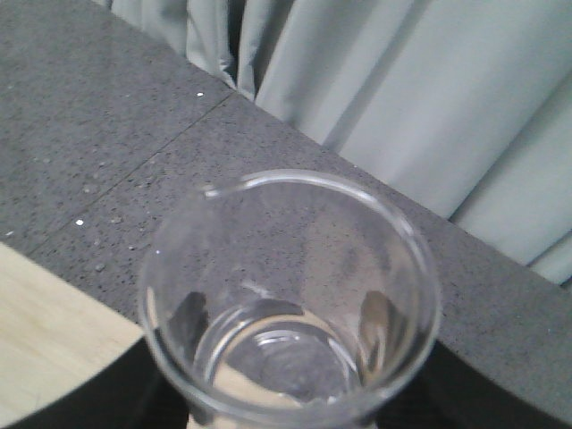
From the lens, point 346,295 is about 0.101 m away.
For point 127,139 versus point 340,104, closer to the camera is point 127,139.
When point 220,214 and point 536,375 are compared by distance to the camera, the closer is point 220,214.
